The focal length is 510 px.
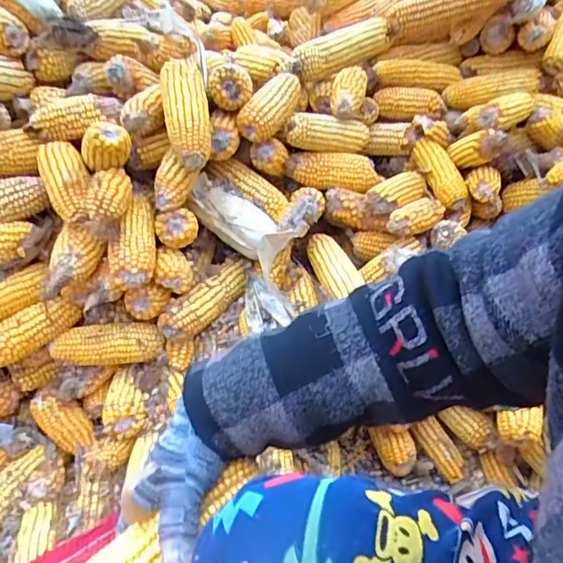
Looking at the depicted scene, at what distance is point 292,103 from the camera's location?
2.342 feet

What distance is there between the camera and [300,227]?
70.4cm

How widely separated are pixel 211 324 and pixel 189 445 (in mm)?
353

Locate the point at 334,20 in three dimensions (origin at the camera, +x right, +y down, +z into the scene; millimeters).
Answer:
(87, -425, 826)

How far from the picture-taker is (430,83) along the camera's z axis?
0.776 meters

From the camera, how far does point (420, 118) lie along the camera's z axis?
2.538ft

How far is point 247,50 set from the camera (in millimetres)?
761

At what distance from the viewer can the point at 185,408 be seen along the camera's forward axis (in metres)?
0.365

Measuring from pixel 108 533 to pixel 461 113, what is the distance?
0.700 meters

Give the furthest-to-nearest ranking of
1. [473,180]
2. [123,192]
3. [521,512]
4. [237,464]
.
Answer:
[473,180], [123,192], [237,464], [521,512]

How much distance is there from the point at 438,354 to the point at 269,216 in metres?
0.406

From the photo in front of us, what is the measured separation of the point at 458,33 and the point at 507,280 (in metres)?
0.624

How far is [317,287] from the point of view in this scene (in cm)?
70.9

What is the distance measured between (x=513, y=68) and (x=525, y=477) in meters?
0.606

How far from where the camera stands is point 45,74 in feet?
2.170

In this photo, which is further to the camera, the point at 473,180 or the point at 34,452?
the point at 473,180

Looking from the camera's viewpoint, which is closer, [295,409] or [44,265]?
[295,409]

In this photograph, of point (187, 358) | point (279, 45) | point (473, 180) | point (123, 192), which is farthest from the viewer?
point (279, 45)

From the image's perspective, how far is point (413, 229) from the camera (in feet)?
2.362

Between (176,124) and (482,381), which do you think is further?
(176,124)

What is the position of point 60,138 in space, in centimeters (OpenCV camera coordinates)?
(-27.9, -18.1, 64.3)

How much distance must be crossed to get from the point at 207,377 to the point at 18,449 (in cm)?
45.2

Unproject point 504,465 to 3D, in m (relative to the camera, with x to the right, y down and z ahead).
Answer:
(0.322, 0.266, 0.733)
